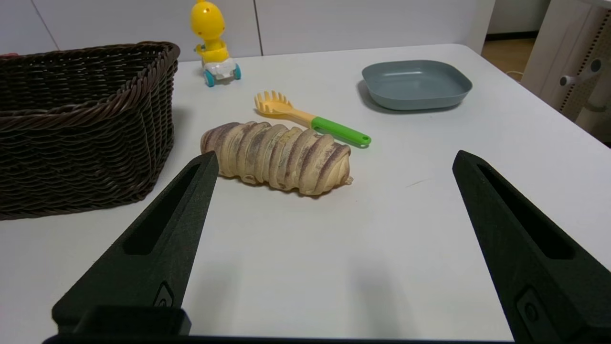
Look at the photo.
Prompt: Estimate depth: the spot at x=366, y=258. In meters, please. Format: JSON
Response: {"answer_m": 0.233}

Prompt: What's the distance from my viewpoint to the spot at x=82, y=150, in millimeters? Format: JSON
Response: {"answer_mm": 237}

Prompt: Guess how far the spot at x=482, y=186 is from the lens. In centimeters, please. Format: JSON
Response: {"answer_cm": 10.5}

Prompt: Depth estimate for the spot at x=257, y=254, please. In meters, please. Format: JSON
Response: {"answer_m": 0.242}

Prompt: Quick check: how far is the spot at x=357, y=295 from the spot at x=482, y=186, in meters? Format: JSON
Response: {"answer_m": 0.133}

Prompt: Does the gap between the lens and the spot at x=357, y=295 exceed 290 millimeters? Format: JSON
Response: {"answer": false}

